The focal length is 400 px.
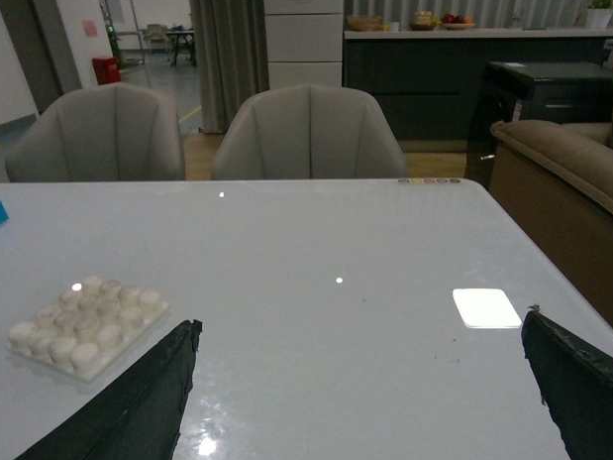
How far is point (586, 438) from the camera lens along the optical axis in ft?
0.255

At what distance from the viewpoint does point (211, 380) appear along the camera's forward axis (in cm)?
40.9

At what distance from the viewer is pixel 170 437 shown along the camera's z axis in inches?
3.35

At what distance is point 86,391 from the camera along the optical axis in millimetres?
395

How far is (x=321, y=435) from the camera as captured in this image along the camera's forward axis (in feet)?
1.167

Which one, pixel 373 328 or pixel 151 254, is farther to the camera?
pixel 151 254

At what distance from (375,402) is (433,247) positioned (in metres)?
0.319

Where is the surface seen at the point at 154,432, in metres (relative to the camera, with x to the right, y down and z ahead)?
(-0.030, 0.041, 0.078)

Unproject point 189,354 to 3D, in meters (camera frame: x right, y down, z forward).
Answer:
(-0.029, 0.031, 0.096)

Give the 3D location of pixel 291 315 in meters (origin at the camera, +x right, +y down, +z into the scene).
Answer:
(-0.019, 0.109, 0.499)

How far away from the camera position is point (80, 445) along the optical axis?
6.2 cm

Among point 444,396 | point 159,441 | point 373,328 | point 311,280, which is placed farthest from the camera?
point 311,280

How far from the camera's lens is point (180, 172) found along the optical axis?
954 millimetres

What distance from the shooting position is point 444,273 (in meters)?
0.575

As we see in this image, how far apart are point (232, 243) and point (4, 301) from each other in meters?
0.318

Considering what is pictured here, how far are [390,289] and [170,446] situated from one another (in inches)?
18.90

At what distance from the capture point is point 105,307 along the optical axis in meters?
0.464

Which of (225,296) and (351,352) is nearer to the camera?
(351,352)

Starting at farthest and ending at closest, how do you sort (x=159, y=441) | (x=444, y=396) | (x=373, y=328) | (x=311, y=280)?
1. (x=311, y=280)
2. (x=373, y=328)
3. (x=444, y=396)
4. (x=159, y=441)

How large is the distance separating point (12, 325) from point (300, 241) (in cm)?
40.5

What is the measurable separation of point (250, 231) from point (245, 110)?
0.379 m

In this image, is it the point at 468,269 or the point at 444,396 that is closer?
the point at 444,396

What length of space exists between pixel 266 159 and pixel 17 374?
0.672m
